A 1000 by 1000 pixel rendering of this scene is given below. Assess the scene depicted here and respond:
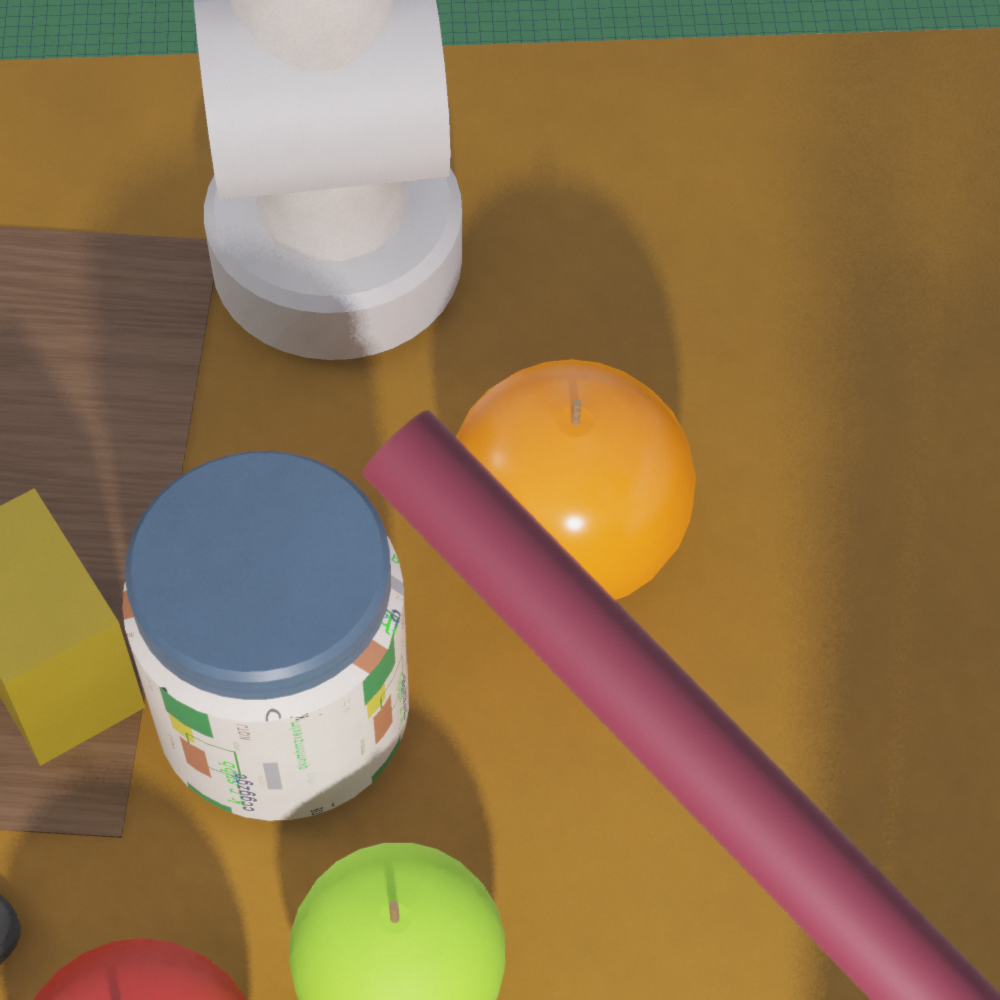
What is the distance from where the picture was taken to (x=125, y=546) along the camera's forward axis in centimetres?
66.2

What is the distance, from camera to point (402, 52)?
24.10 inches

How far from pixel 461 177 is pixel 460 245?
50 mm

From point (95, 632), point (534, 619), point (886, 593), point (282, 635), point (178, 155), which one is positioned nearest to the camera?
point (534, 619)

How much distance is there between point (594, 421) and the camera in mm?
606

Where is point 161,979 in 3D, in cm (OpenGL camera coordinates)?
(-8.8, -12.5, -53.2)

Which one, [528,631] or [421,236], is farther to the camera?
[421,236]

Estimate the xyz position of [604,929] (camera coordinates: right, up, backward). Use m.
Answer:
(0.031, -0.126, -0.600)

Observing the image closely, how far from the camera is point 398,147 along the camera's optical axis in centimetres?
62.4

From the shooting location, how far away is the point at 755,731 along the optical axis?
0.633 metres

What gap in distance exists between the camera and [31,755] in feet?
2.048

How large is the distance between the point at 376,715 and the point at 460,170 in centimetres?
24.5

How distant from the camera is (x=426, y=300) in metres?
0.691

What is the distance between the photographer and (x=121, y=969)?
0.534m

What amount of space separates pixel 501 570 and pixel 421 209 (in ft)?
1.427

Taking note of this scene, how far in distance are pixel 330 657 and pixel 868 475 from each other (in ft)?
0.740

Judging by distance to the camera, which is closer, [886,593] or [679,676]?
[679,676]

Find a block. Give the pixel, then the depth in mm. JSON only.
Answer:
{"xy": [56, 637], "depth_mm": 581}
